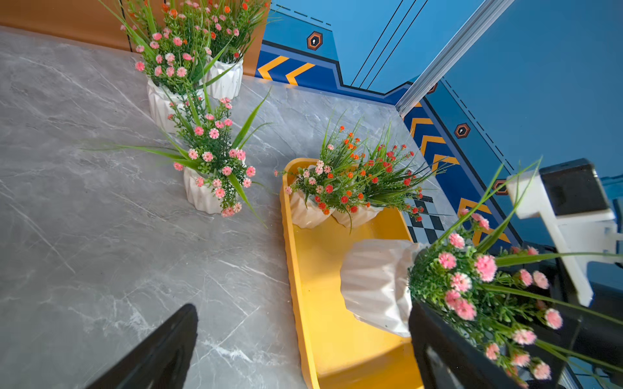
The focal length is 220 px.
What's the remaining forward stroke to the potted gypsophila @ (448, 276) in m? I'd say 0.061 meters.
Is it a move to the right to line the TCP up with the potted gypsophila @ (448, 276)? yes
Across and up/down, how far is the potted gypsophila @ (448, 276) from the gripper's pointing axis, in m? It's 0.112 meters to the right and 0.045 meters down.
